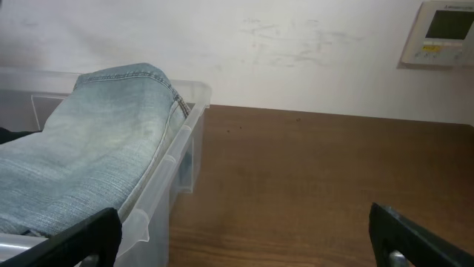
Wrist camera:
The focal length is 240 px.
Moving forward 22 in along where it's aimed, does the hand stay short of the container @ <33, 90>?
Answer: Nope
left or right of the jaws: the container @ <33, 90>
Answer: left
